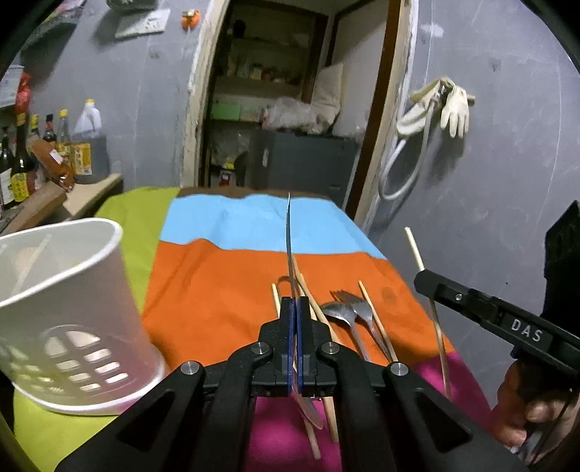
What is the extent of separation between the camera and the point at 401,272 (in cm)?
87.1

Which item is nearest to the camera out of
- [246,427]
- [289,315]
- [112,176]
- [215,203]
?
[246,427]

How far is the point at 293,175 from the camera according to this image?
1128mm

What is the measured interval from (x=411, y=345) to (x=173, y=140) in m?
0.735

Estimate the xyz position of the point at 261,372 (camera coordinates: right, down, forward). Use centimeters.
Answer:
(-1.0, 4.7, 6.7)

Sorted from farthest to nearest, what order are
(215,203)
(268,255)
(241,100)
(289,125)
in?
(241,100), (289,125), (215,203), (268,255)

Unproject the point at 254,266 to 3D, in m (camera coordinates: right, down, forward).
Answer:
(-0.044, 0.038, 0.276)

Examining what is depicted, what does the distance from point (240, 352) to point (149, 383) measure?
0.353ft

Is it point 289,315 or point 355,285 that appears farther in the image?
point 355,285

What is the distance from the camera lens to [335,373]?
6.6 centimetres

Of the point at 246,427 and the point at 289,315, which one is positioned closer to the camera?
the point at 246,427

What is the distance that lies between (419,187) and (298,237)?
27.01 inches

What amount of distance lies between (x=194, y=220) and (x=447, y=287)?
326 mm

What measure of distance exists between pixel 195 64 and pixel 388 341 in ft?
2.542

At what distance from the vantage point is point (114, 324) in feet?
0.263

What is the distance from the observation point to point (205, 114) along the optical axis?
65.6 centimetres

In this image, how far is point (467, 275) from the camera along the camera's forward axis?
56.3cm

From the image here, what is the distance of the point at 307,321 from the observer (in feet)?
0.315

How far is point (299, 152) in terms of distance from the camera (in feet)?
3.529

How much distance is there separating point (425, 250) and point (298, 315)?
0.830 m

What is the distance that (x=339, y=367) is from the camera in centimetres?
6.6

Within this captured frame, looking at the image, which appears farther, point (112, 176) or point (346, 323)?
point (112, 176)

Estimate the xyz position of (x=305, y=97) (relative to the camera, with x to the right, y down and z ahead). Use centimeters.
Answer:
(13.4, -119.6, 167.4)
